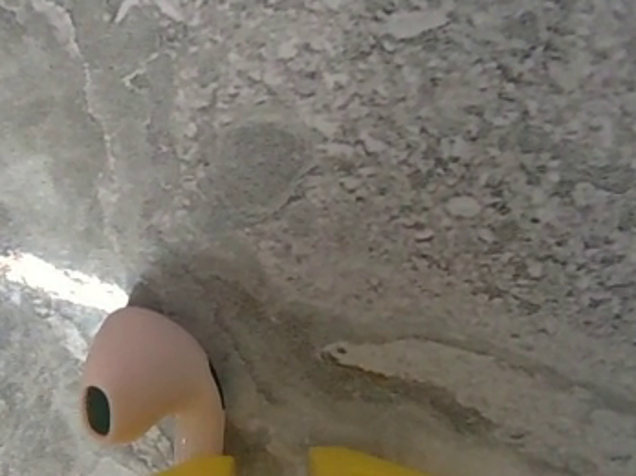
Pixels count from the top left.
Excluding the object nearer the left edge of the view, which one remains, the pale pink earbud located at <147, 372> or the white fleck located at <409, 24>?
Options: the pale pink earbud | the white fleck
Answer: the white fleck
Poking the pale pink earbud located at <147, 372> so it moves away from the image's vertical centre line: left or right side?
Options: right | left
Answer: right
